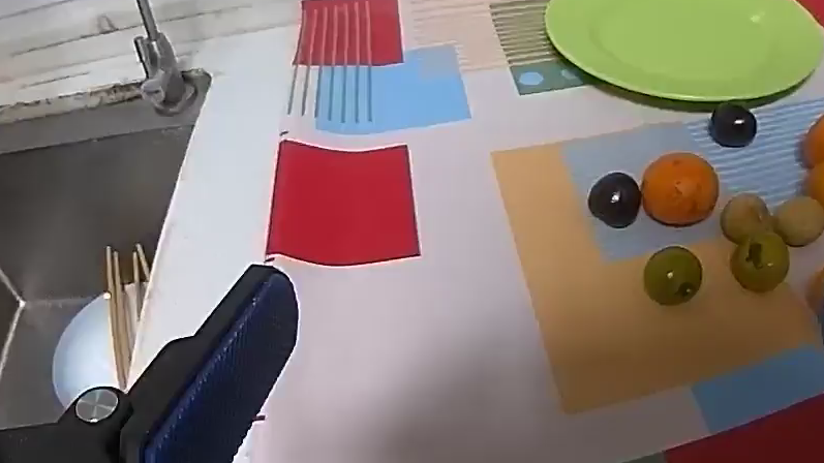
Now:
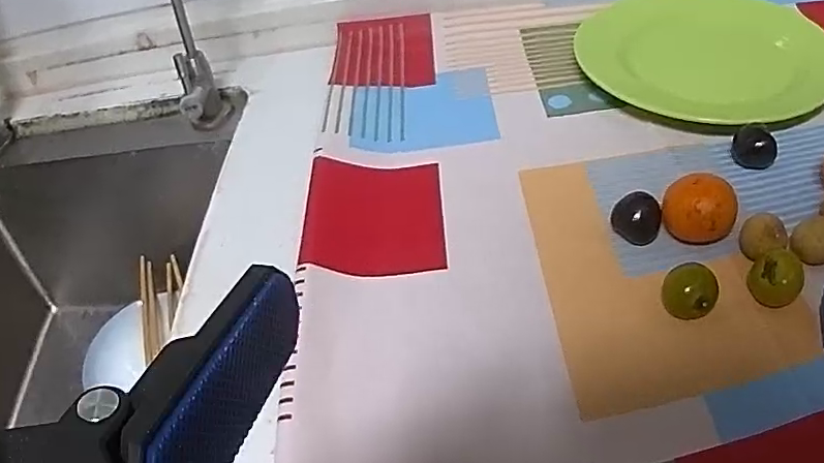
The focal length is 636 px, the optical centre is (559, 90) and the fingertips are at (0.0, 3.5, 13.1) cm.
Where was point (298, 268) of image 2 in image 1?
[273, 259]
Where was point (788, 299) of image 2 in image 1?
[773, 282]
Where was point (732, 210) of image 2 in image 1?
[713, 190]
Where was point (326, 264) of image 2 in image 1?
[295, 253]
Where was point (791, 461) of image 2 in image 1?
[782, 450]
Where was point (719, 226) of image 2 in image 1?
[700, 207]
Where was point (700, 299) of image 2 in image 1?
[683, 284]
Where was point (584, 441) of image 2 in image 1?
[569, 434]
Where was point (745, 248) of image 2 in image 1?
[728, 230]
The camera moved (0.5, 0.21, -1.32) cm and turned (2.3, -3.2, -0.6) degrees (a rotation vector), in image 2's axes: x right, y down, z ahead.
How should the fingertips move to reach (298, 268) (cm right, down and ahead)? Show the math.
In image 1: (273, 259)
Lens distortion: too large to triangulate
Depth ≈ 31.3 cm
Right of the camera ≈ -14.1 cm
Down from the camera ≈ 9.6 cm
Offset = (right, down, depth) - fingertips = (-14.1, 9.6, 31.3) - (0.0, 3.5, 13.1) = (-14.1, 6.1, 18.2) cm
Between the fingers? no
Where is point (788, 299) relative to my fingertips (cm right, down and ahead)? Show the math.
In image 1: (773, 282)
Lens distortion: too large to triangulate
Depth ≈ 29.3 cm
Right of the camera ≈ 11.5 cm
Down from the camera ≈ 10.5 cm
Offset = (right, down, depth) - fingertips = (11.5, 10.5, 29.3) - (0.0, 3.5, 13.1) = (11.5, 7.0, 16.2) cm
Between the fingers? no
